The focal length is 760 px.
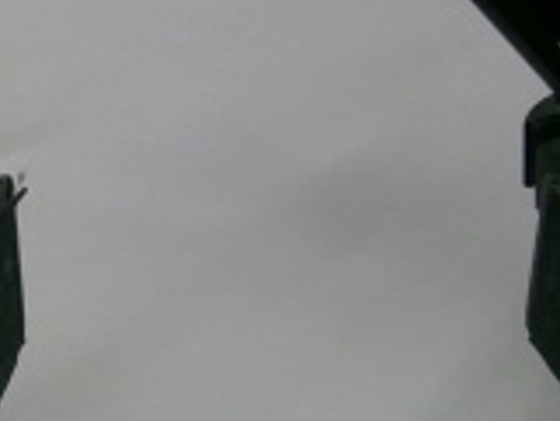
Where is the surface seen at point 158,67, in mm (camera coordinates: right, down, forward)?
(-57, -66, 342)

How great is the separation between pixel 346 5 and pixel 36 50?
0.204 m

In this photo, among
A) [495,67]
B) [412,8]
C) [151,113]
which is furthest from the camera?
[412,8]

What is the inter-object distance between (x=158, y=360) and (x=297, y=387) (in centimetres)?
4.4

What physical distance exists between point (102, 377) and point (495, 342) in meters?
0.144

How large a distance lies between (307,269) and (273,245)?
0.016m

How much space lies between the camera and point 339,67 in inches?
15.53

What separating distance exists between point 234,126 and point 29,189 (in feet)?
0.331

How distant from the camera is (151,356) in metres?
0.227

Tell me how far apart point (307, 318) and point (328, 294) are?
1.6 centimetres

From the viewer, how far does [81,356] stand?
0.718 feet

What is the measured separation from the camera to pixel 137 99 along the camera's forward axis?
319mm

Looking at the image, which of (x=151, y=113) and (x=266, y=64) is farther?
(x=266, y=64)

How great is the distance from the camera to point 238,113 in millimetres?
336

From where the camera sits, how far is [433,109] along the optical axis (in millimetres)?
392

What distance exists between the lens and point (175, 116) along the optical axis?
319mm

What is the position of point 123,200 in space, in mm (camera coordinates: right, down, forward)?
(-58, -4, 272)

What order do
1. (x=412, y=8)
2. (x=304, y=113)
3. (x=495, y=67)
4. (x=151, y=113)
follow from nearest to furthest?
(x=151, y=113), (x=304, y=113), (x=495, y=67), (x=412, y=8)

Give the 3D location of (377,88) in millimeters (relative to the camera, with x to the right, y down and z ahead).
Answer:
(48, -62, 391)

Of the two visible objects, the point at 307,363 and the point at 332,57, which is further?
the point at 332,57

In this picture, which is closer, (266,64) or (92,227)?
(92,227)

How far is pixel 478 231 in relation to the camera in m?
0.328

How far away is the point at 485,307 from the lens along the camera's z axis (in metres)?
0.294
